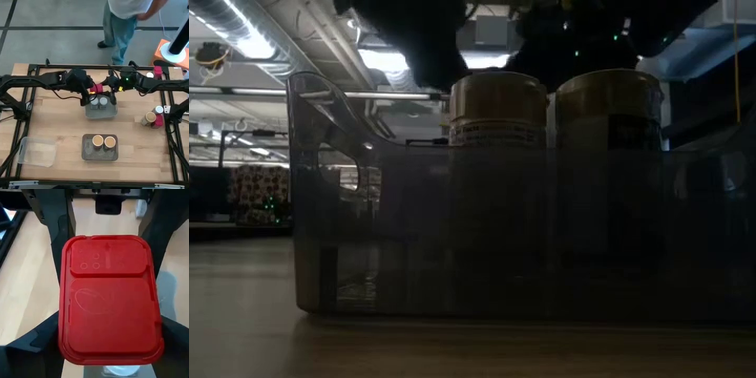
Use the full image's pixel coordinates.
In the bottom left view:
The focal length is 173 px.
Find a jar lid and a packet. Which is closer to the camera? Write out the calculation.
Jar lid: pixel (120, 372), depth: about 27.7 cm
Packet: pixel (109, 295), depth: about 7.9 cm
Depths: 7.9 < 27.7
Closer to the camera: packet
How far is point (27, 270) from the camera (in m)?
0.409
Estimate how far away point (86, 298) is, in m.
0.079
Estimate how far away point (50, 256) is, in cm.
42.2
